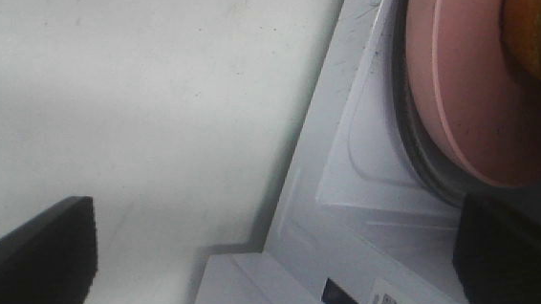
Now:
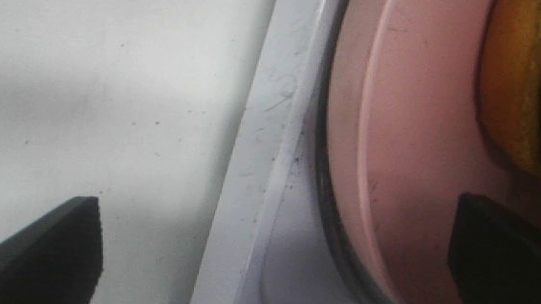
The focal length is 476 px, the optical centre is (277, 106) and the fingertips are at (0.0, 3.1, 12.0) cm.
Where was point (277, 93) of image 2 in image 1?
[366, 4]
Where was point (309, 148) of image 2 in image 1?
[386, 45]
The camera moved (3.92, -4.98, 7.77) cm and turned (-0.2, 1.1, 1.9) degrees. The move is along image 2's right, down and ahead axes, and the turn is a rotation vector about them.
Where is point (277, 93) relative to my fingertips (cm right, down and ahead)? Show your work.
Match in image 1: (366, 4)
Lens distortion: small
Corrected for the turn = (366, 4) rotated by (0.2, -1.1, -1.9) degrees = (353, 0)
Disparity in y = 0 - 93 = -93 px
Pixels from centre = 0 - 106 = -106 px
Depth = (focal length * move down - pixels from centre * move ahead) / disparity = (476 * (-4.98) - (-106) * 7.77) / (-93) = (-2370.48 - (-823.62)) / (-93) = -1546.86 / (-93) = 16.6 cm
Right of the camera = (x - centre x) * depth / focal length = (277 - 277) * 16.6 / 476 = 0.0 cm
Down from the camera = (y - centre y) * depth / focal length = (93 - 106) * 16.6 / 476 = -0.5 cm
From the fingertips = (right, down, depth) - fingertips = (0.0, -0.5, 16.6) - (0.0, 3.1, 12.0) = (0.0, -3.6, 4.6) cm
Would closing now pinch that exact spot? no
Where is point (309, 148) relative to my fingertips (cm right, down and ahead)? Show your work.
Match in image 1: (386, 45)
Lens distortion: small
Corrected for the turn = (386, 45) rotated by (0.2, -1.1, -1.9) degrees = (374, 40)
Disparity in y = 40 - 148 = -108 px
Pixels from centre = 40 - 106 = -66 px
Depth = (focal length * move down - pixels from centre * move ahead) / disparity = (476 * (-4.98) - (-66) * 7.77) / (-108) = (-2370.48 - (-512.82)) / (-108) = -1857.66 / (-108) = 17.2 cm
Right of the camera = (x - centre x) * depth / focal length = (309 - 277) * 17.2 / 476 = 1.2 cm
Down from the camera = (y - centre y) * depth / focal length = (148 - 106) * 17.2 / 476 = 1.5 cm
From the fingertips = (right, down, depth) - fingertips = (1.2, 1.5, 17.2) - (0.0, 3.1, 12.0) = (1.2, -1.6, 5.2) cm
Would closing now pinch that exact spot? no
